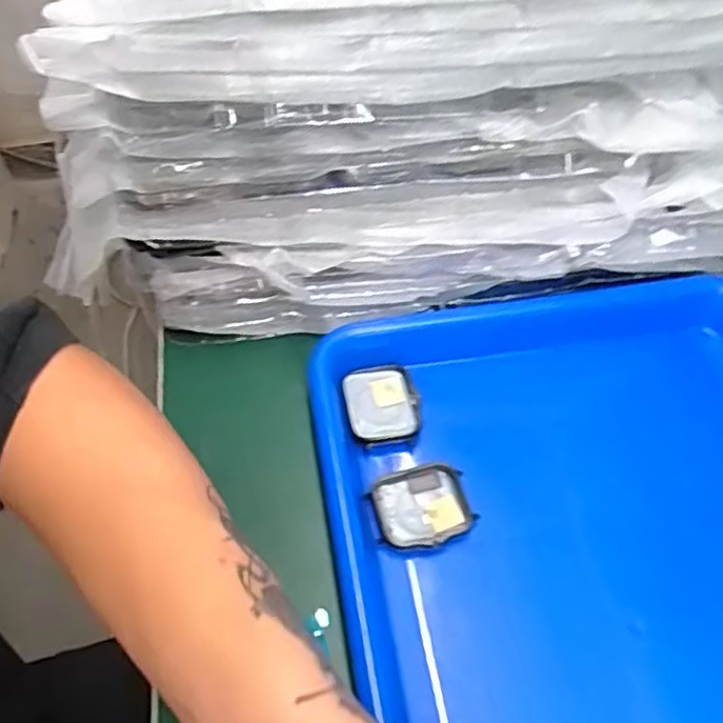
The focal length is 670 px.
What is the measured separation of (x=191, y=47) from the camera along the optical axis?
282 mm

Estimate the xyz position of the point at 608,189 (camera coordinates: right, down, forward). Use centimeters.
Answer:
(12.0, -8.5, 34.6)

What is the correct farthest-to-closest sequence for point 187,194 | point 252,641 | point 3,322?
point 187,194 > point 3,322 > point 252,641

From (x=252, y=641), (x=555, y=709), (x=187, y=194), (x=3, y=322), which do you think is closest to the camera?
(x=252, y=641)

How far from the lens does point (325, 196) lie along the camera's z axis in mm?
345

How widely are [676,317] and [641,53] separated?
142 millimetres

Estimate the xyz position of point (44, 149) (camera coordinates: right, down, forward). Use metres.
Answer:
(-0.708, -0.474, 1.419)

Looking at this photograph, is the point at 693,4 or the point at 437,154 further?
the point at 437,154

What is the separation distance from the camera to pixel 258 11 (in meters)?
0.272

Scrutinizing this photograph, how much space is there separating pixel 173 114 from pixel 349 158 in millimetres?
89

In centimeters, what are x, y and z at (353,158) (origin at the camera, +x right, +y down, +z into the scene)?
(-0.5, -10.2, 33.6)

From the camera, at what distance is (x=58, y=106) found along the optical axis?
0.301 metres

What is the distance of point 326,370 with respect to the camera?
36.2 cm

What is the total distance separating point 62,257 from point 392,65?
0.941ft

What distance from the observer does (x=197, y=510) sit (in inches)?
9.46

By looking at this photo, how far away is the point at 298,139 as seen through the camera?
12.85 inches

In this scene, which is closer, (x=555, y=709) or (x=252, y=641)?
(x=252, y=641)

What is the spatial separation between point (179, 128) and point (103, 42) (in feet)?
0.167

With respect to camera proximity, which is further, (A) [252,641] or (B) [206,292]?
(B) [206,292]

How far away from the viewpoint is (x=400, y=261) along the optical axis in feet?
1.196

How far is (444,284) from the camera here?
1.239ft

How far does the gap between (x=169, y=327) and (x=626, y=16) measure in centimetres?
26.8

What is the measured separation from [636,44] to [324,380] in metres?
0.209
